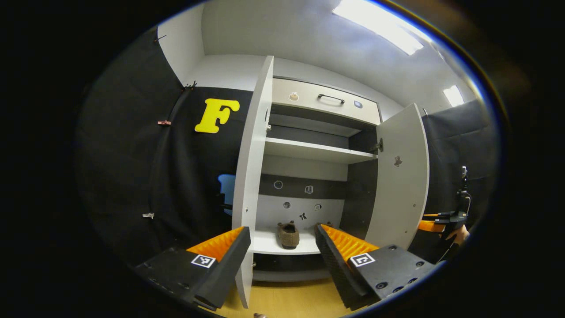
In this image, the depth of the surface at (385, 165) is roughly 44.1 cm.
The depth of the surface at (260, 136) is 30.8 cm.
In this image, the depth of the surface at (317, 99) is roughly 50.8 cm.
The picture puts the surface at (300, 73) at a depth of 148.3 cm.
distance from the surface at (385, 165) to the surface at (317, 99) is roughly 40.4 cm
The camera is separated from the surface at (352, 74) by 155.1 cm.
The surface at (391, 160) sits 40.9 cm from the camera.
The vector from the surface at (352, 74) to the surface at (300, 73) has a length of 87.3 cm.
